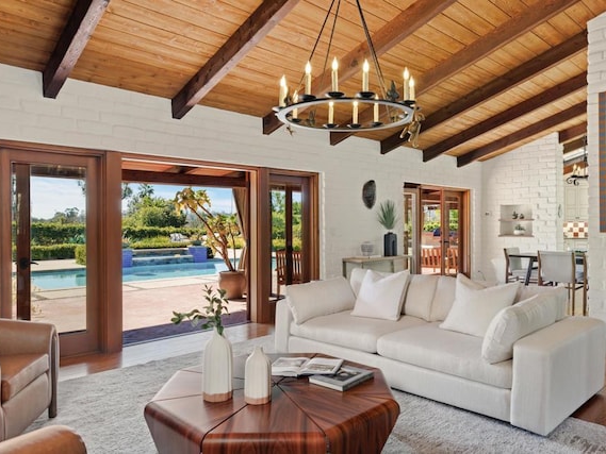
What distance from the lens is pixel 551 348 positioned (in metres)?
2.56

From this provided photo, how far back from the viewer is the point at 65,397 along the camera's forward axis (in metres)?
3.32

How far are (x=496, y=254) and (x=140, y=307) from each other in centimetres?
679

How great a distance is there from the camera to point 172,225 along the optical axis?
12934mm

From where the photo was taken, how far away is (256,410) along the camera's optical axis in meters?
2.10

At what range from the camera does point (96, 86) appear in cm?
430

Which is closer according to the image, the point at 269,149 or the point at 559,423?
the point at 559,423

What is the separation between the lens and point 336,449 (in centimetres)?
189

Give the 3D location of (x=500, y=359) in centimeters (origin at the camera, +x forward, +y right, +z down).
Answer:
(270, 118, 80)

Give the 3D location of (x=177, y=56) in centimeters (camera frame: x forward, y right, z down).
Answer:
(413, -112, -153)

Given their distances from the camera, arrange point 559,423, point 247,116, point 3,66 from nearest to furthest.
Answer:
point 559,423, point 3,66, point 247,116

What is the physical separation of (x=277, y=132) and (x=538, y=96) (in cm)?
381

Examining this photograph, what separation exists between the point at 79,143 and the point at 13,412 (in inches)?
99.9

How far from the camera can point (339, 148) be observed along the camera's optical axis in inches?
257

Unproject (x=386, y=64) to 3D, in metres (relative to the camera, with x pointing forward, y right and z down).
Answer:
(4.93, 0.90, -1.77)

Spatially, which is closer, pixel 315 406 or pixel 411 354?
pixel 315 406

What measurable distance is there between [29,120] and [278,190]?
115 inches

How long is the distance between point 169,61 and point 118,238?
176 cm

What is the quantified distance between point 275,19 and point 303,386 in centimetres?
265

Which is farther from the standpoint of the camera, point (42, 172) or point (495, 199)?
point (495, 199)

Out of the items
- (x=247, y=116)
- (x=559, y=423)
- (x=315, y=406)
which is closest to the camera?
(x=315, y=406)

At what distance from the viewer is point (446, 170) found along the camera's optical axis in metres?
8.55

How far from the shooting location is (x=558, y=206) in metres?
8.39
